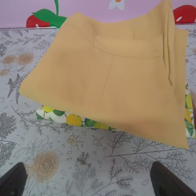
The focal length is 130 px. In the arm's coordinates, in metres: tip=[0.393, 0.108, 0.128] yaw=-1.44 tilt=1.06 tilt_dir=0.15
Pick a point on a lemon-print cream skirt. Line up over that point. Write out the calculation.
Lemon-print cream skirt: at (76, 120)
Where the gripper would land: (89, 180)
Offset right in the image ≈ -0.017 m
Offset up in the image ≈ 0.067 m
Image right, in the arm's axes = (cos(yaw), sin(yaw)) = (cos(-1.44), sin(-1.44)) = (0.130, -0.991)
Image up, in the arm's axes = (-sin(yaw), cos(yaw)) = (0.991, 0.130)
Move = offset right · image right + offset up · image up = -0.017 · (0.130, -0.991) + 0.067 · (0.991, 0.130) = (0.064, 0.026) m
Goal = tip + move = (0.393, 0.108) + (0.064, 0.026) = (0.457, 0.134) m
Length of the move = √(0.064² + 0.026²) = 0.069 m
Lined up before the move (within 0.02 m)? 0.069 ≥ 0.02, so no
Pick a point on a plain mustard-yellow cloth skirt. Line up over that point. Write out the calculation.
Plain mustard-yellow cloth skirt: at (105, 73)
Where the gripper would land: (89, 180)
Offset right in the image ≈ 0.029 m
Offset up in the image ≈ 0.131 m
Image right, in the arm's axes = (cos(yaw), sin(yaw)) = (cos(-1.44), sin(-1.44)) = (0.130, -0.991)
Image up, in the arm's axes = (-sin(yaw), cos(yaw)) = (0.991, 0.130)
Move = offset right · image right + offset up · image up = 0.029 · (0.130, -0.991) + 0.131 · (0.991, 0.130) = (0.134, -0.012) m
Goal = tip + move = (0.393, 0.108) + (0.134, -0.012) = (0.527, 0.096) m
Length of the move = √(0.134² + (-0.012)²) = 0.135 m
Lined up before the move (within 0.02 m)? 0.135 ≥ 0.02, so no
